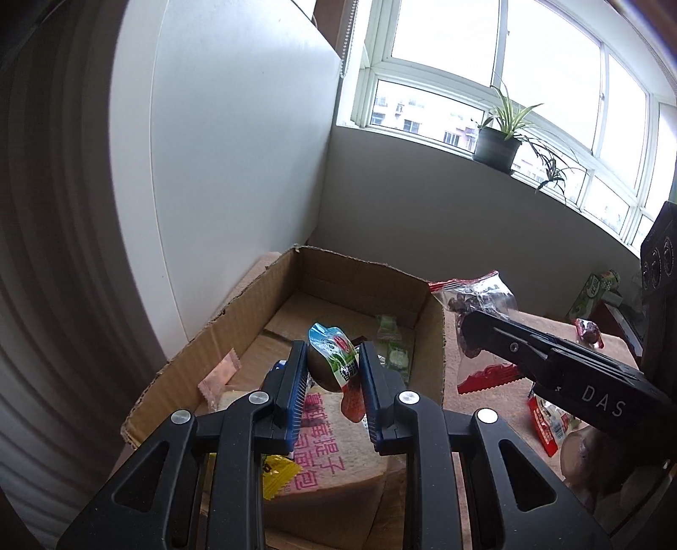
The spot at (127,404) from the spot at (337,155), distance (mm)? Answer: Around 750 mm.
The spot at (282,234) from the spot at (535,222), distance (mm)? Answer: Around 774 mm.
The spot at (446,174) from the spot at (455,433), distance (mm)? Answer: Around 733 mm.
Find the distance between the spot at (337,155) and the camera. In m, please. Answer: Its depth is about 0.679 m.
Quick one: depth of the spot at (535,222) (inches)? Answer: Close to 25.3 in.
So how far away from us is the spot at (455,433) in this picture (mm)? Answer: 65 mm.
